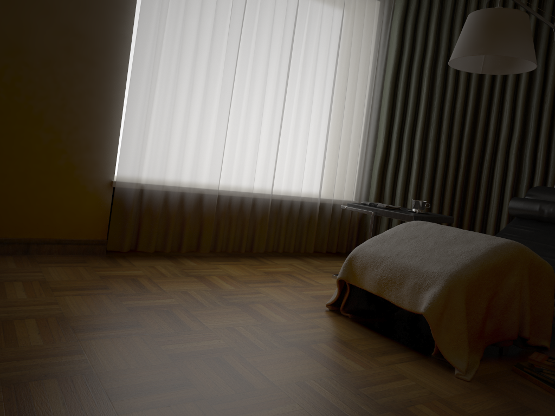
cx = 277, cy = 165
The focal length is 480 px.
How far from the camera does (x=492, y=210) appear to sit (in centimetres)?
395

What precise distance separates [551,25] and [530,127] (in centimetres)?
102

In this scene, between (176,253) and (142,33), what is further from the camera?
(176,253)

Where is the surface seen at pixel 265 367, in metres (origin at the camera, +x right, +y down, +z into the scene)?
(-0.04, 0.72, 1.71)

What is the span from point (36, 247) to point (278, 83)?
1947 millimetres

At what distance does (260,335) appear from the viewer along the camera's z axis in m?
2.02

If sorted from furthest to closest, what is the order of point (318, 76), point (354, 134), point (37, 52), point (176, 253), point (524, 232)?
point (354, 134)
point (318, 76)
point (176, 253)
point (524, 232)
point (37, 52)

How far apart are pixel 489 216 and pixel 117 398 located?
3.42m

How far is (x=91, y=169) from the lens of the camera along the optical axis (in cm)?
298

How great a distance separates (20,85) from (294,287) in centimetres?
197

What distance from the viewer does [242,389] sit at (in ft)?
5.00

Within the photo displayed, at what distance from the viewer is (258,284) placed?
9.25 ft

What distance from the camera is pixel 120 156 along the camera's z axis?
9.81ft

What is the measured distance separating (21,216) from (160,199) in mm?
801

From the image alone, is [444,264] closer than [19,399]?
No

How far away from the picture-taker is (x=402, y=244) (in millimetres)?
2324

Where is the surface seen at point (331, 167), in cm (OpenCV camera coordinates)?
(45, 2, 394)

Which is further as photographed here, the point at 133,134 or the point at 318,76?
the point at 318,76

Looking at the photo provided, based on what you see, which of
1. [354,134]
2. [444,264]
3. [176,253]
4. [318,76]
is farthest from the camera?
[354,134]

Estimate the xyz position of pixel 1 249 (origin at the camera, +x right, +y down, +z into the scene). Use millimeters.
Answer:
(-1580, 487, 2739)

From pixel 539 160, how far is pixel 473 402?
274 centimetres

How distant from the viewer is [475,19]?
8.41ft

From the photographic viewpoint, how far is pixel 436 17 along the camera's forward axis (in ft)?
13.1
